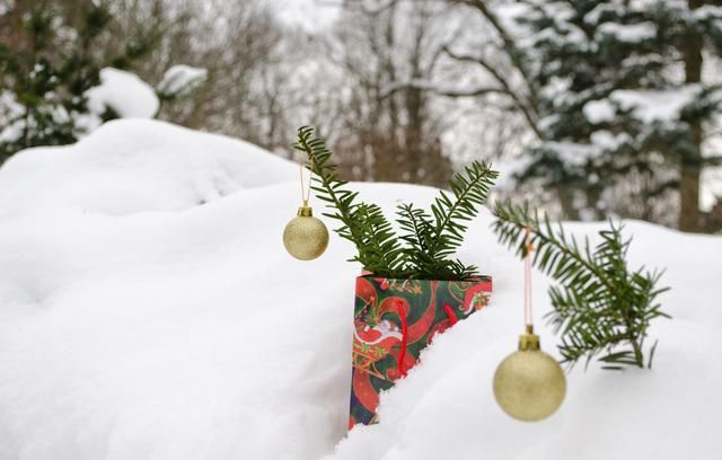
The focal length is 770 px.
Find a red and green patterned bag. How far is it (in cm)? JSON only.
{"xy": [402, 329], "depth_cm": 57.0}
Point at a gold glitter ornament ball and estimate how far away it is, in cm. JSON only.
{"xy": [529, 381], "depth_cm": 43.2}
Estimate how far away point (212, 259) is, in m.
0.828
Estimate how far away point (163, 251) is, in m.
0.851
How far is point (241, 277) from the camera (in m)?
0.763
